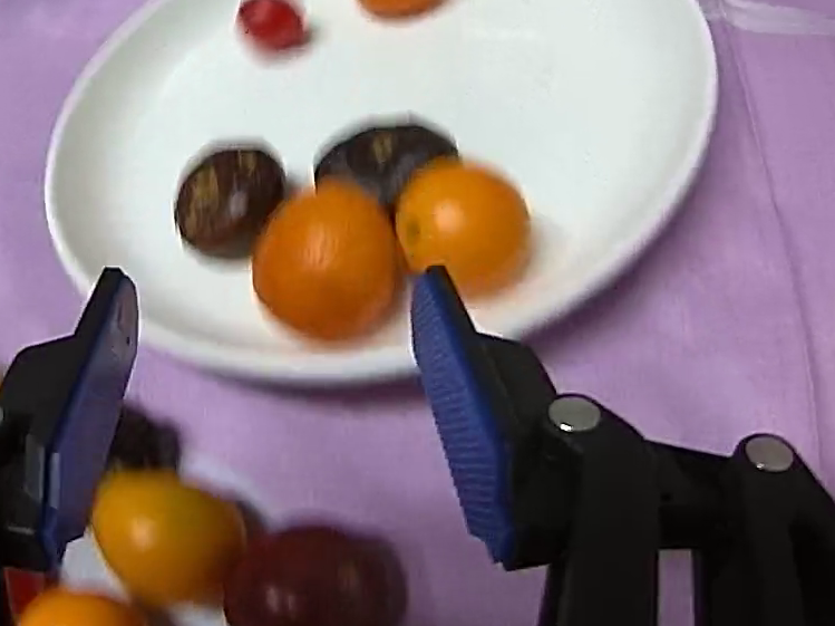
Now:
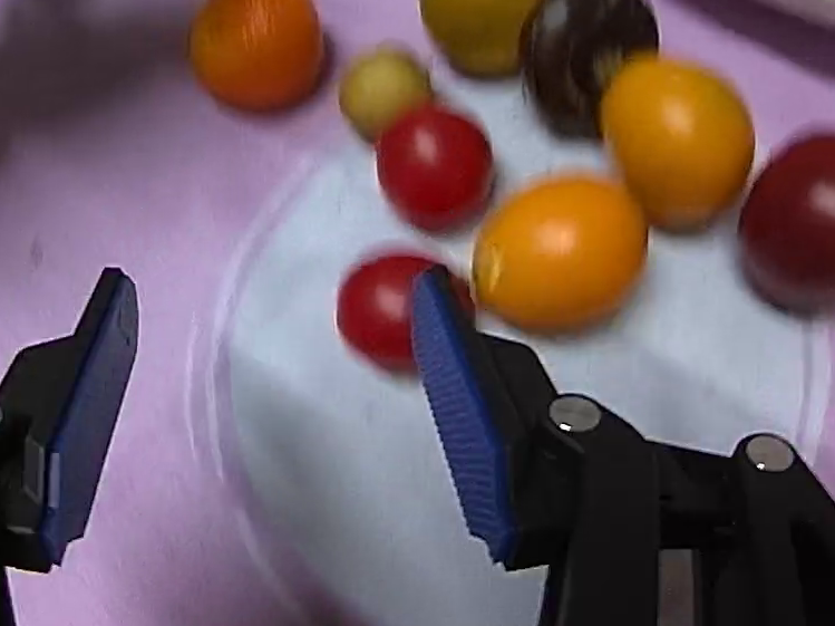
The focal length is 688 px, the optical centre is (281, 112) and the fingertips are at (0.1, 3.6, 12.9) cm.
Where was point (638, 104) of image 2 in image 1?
[114, 523]
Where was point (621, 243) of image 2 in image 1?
out of view
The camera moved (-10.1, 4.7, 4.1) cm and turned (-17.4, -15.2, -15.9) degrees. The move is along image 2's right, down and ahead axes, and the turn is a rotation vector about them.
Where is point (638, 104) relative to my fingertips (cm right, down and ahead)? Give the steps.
Match in image 1: (114, 523)
Lens distortion: too large to triangulate
Depth by eye ~ 14.2 cm
Right of the camera ~ 8.1 cm
Down from the camera ~ -0.2 cm
Offset = (right, down, depth) - fingertips = (8.1, -0.2, 14.2) - (0.1, 3.6, 12.9) = (8.0, -3.8, 1.3) cm
Is that point where the fingertips would close? no
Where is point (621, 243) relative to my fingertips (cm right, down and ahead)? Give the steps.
Match in image 1: out of view, so can't triangulate
Depth by eye ~ 12.7 cm
Right of the camera ~ 7.0 cm
Down from the camera ~ 2.7 cm
Offset = (right, down, depth) - fingertips = (7.0, 2.7, 12.7) - (0.1, 3.6, 12.9) = (6.9, -0.9, -0.2) cm
Is that point where the fingertips would close? no
